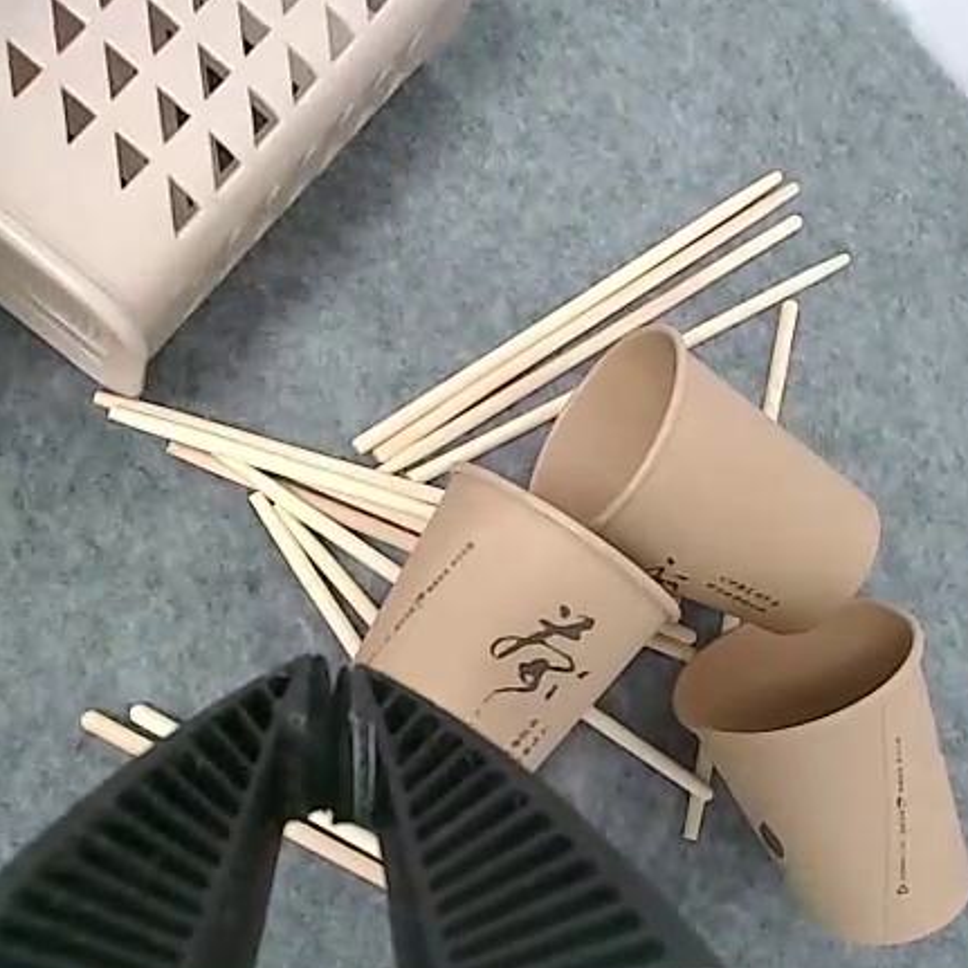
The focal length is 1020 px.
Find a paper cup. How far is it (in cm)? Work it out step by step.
Pixel: (513, 618)
Endpoints: (412, 557), (612, 682)
Size in the image = sqrt((612 - 412)^2 + (682 - 557)^2) = 236 px
Real size ≈ 5.8 cm
Depth = focal length * real size / size in the image = 1020 * 5.8 / 236 = 25.1 cm
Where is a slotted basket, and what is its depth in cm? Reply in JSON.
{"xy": [88, 147], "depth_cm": 23.3}
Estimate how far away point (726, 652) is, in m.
0.33
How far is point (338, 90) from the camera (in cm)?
26.5
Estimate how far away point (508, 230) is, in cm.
34.9
